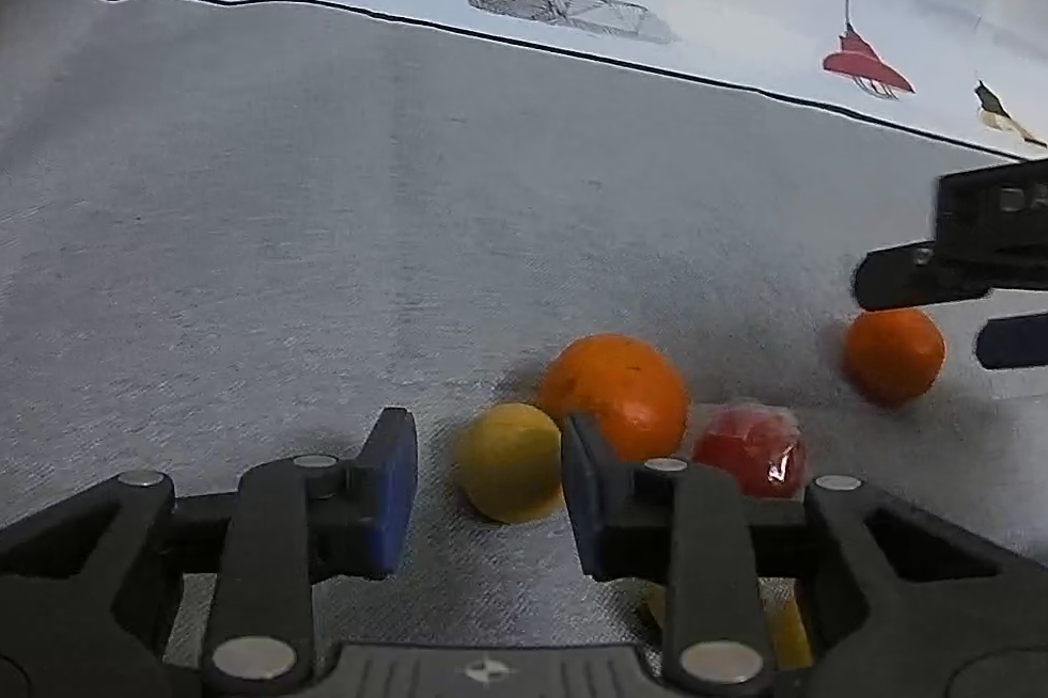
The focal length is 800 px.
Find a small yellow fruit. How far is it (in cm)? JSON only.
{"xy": [510, 460], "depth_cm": 17.3}
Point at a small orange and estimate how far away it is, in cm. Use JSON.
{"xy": [894, 357], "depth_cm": 25.3}
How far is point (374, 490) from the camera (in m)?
0.10
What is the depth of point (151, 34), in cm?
30.3
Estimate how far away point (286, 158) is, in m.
0.26
